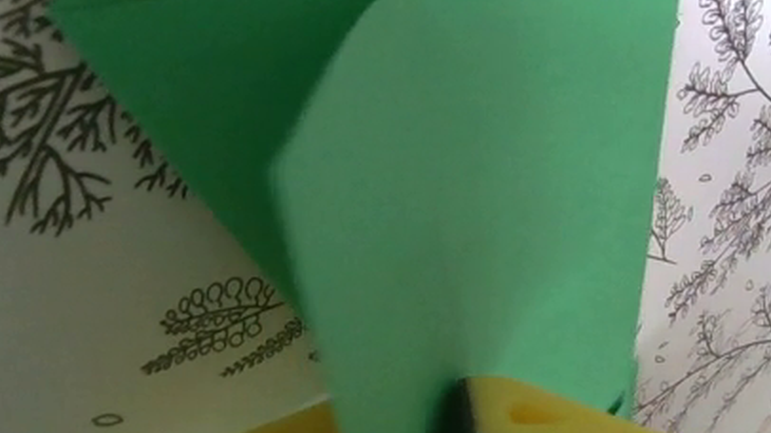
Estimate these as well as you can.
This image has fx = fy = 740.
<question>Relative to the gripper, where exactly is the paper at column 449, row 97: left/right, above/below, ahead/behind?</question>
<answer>Right by 0 mm / up by 40 mm / forward by 6 mm</answer>
